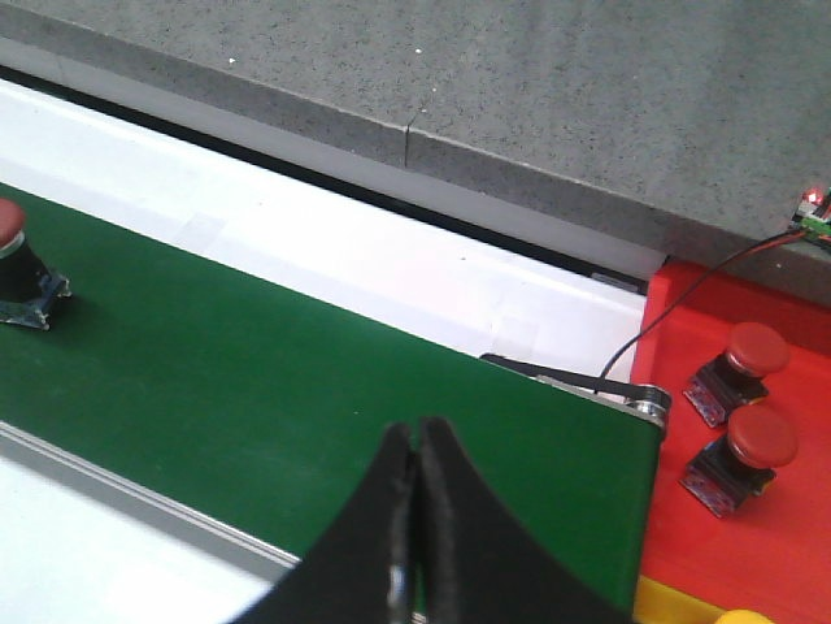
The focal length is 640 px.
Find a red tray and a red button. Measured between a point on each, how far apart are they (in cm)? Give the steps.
Red tray: at (760, 559), depth ≈ 39.1 cm
Red button: at (762, 438), depth ≈ 35.9 cm
Gap in the image plane ≈ 8.2 cm
Depth gap = 39.1 - 35.9 = 3.2 cm
Straight-line distance = sqrt(gap in the image plane^2 + depth gap^2) = sqrt(8.2^2 + 3.2^2) = 8.8 cm
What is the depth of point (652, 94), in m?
0.55
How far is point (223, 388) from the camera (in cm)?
36.7
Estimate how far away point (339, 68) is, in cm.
53.9
